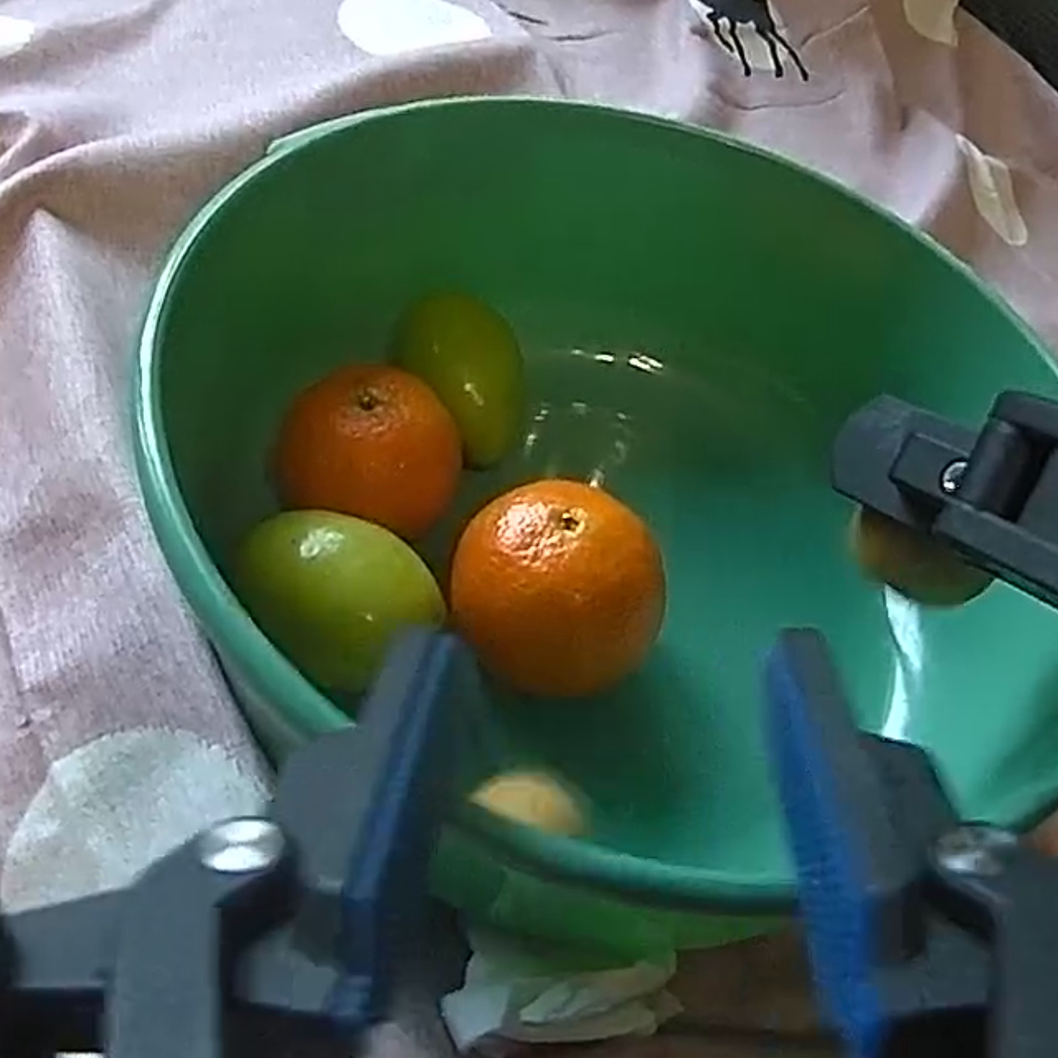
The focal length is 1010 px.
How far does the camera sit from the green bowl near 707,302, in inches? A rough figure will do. 11 in
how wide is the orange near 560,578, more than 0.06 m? No
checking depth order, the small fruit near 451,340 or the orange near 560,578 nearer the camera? The orange
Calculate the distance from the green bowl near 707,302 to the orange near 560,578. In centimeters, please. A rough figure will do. 11 cm
